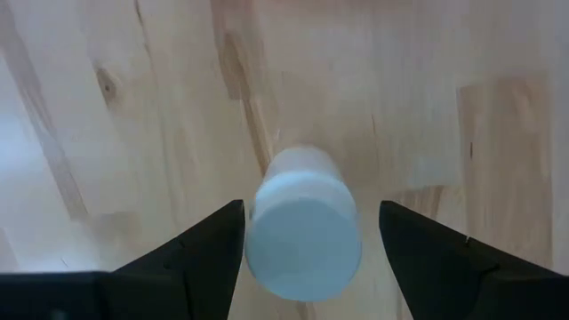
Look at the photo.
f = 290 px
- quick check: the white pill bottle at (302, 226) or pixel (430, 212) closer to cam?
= white pill bottle at (302, 226)
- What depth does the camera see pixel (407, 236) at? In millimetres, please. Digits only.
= 85
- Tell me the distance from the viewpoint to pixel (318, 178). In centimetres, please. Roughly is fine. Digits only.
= 10
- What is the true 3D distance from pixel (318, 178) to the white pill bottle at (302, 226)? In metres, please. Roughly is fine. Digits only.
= 0.02
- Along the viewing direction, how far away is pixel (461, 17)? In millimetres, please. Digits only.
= 133
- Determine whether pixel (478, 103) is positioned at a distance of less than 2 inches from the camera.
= No.
